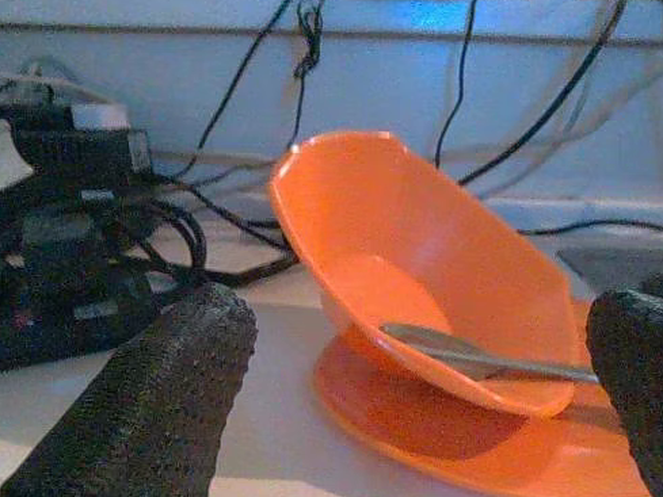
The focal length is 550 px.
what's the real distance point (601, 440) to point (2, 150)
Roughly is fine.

485 mm

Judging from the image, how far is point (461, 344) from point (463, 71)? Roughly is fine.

328 mm

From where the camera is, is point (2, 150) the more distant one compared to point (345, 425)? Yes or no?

yes

